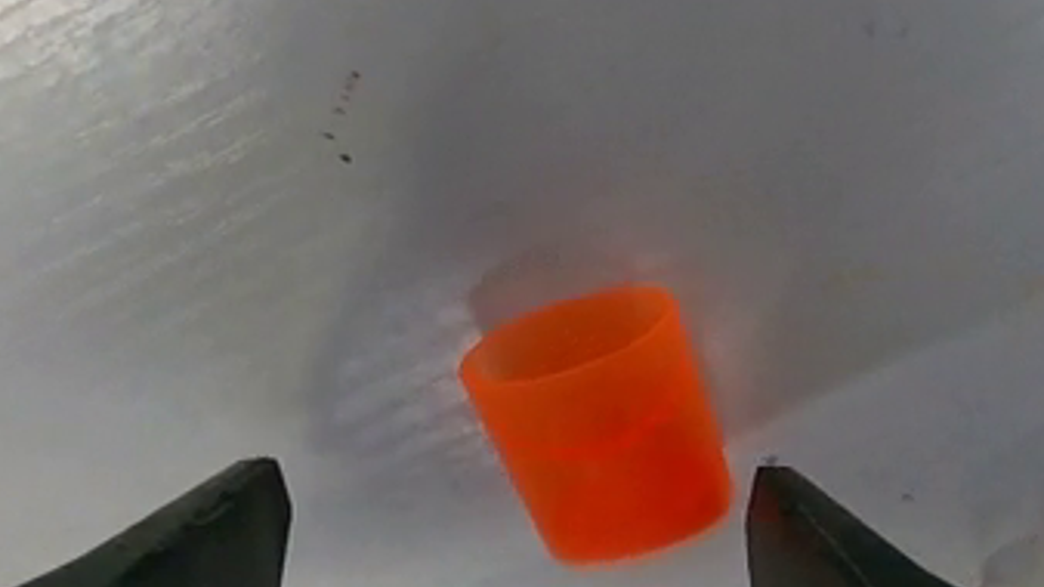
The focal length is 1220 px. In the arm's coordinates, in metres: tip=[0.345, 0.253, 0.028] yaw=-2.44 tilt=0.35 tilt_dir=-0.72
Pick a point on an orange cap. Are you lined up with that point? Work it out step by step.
Orange cap: at (588, 393)
Going straight down, the gripper lands at: (510, 494)
Gap right in the picture: about 0.009 m
Gap up in the picture: about 0.017 m
Picture right, in the arm's axes = (cos(yaw), sin(yaw)) = (cos(-2.44), sin(-2.44)) = (-0.764, -0.645)
Picture up, in the arm's axes = (-sin(yaw), cos(yaw)) = (0.645, -0.764)
Move = gap right * picture right + gap up * picture up = 0.009 * (-0.764, -0.645) + 0.017 * (0.645, -0.764) = (0.004, -0.019) m
Target = tip + move = (0.345, 0.253) + (0.004, -0.019) = (0.349, 0.234) m
Length of the move = sqrt(0.004^2 + (-0.019)^2) = 0.019 m
Lined up (within 0.02 m)? 0.019 < 0.02, so yes
